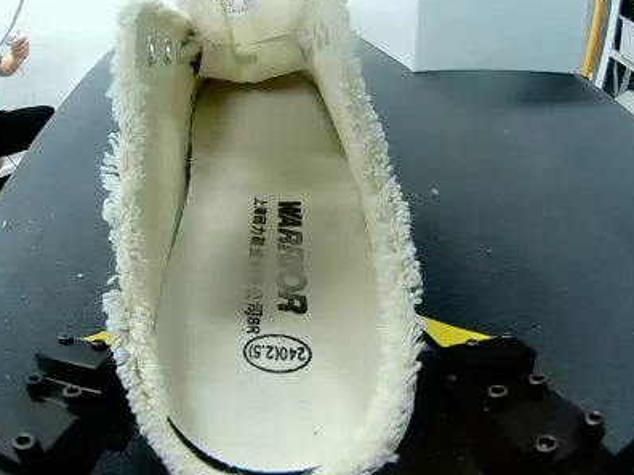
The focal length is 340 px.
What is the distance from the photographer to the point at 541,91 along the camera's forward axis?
274 millimetres

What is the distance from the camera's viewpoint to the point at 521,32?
0.273 m

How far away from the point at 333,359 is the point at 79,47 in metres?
1.672

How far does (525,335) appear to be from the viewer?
4.56 inches

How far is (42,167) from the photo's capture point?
200 mm

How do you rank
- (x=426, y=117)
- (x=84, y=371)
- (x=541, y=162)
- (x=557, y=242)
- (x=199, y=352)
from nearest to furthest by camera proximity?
(x=84, y=371)
(x=199, y=352)
(x=557, y=242)
(x=541, y=162)
(x=426, y=117)

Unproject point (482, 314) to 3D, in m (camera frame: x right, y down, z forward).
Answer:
(0.068, 0.033, 0.124)

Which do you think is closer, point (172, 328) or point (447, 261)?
point (172, 328)

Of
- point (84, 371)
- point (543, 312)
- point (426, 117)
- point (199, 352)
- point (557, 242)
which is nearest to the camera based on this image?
point (84, 371)

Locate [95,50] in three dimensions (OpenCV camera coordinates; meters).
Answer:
(-0.982, -0.817, 1.089)

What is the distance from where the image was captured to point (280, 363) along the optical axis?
0.082 m

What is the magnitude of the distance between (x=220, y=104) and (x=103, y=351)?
130 millimetres

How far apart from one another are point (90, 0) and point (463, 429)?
165.7cm

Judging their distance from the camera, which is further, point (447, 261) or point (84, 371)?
point (447, 261)

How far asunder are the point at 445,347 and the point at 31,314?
0.569 ft

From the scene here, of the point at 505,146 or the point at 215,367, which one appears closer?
the point at 215,367

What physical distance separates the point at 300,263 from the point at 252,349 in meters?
0.034

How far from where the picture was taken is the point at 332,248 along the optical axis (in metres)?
0.114

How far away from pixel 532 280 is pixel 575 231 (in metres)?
0.055

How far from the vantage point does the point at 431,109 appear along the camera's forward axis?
0.770ft

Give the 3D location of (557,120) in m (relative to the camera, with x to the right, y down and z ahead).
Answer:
(0.220, -0.097, 0.233)

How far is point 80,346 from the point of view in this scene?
68 millimetres

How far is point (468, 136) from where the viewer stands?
0.210 metres
